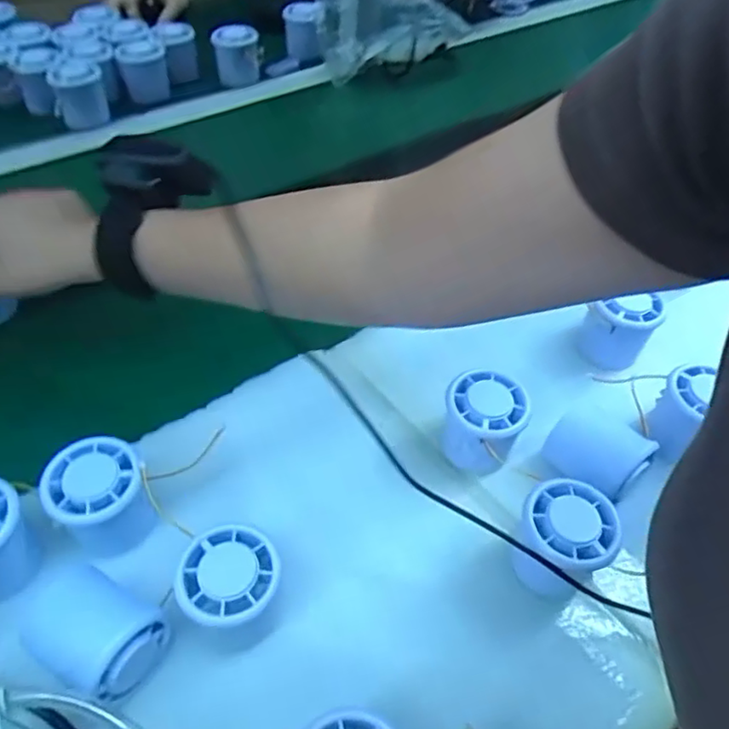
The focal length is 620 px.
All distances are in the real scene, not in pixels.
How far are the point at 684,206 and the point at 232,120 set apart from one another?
27.73 inches

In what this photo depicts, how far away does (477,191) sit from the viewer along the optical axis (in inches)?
10.57

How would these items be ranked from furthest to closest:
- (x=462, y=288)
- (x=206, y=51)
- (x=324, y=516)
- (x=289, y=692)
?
1. (x=206, y=51)
2. (x=324, y=516)
3. (x=289, y=692)
4. (x=462, y=288)

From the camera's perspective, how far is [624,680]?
36.1 centimetres

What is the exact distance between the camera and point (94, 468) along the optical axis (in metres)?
0.368

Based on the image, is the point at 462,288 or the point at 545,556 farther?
the point at 545,556

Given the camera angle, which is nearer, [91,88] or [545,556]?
[545,556]

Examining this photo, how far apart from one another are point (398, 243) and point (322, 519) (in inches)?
8.14

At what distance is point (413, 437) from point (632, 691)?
8.23 inches

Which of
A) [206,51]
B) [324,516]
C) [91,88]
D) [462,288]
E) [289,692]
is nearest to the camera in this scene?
[462,288]

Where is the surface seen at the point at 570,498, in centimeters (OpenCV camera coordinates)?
(12.3, 8.0, 37.2)

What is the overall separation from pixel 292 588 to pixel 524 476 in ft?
0.576

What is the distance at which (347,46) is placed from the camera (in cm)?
81.4

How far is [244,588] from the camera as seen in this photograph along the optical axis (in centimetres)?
32.8

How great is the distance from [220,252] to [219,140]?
20.25 inches

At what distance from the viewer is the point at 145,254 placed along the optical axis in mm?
357

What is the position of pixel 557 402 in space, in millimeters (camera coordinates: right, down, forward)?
(145, 29, 470)

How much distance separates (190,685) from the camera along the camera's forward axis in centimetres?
33.8

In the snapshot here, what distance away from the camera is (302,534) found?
412 millimetres

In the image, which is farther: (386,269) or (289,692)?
(289,692)

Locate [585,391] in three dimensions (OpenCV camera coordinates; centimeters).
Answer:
(17.0, 2.1, 47.9)

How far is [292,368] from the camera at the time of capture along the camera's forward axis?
0.492 metres

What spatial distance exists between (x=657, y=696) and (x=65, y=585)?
341 mm
